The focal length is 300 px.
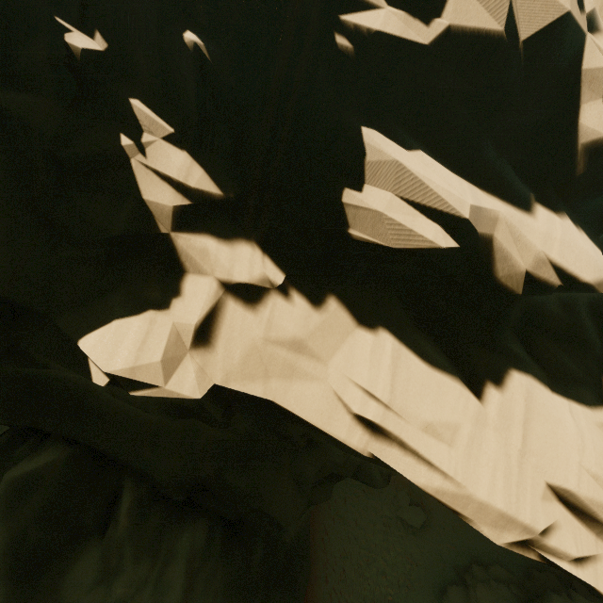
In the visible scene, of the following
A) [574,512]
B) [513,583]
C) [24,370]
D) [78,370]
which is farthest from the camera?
[513,583]

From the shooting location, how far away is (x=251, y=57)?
4578 mm

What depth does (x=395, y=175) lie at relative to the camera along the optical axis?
4.96 m

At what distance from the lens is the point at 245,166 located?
567 centimetres

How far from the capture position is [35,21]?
4641 millimetres

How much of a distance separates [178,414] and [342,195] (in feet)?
21.4

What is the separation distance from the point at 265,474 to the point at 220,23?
10770 millimetres

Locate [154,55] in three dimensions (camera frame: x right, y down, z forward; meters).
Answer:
(-2.34, -3.93, 4.81)

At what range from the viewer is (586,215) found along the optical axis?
644cm

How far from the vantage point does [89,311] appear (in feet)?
16.6

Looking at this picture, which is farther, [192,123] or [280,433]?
[280,433]

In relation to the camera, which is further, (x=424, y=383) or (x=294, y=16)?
(x=424, y=383)

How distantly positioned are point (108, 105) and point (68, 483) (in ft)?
30.6

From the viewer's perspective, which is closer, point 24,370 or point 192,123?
point 192,123

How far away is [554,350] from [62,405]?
1274 centimetres

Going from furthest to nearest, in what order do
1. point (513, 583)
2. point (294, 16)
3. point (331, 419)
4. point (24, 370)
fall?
1. point (513, 583)
2. point (24, 370)
3. point (331, 419)
4. point (294, 16)

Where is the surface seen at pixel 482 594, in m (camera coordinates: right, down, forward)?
(9.81, 15.83, 16.31)

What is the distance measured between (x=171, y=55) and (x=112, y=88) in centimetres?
120

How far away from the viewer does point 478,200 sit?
5.15m

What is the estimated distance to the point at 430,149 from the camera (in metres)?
5.30

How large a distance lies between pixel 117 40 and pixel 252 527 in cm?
1399

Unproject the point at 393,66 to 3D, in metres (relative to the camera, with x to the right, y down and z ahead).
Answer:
(1.46, -3.73, 4.79)

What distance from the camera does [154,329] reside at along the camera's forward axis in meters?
5.17
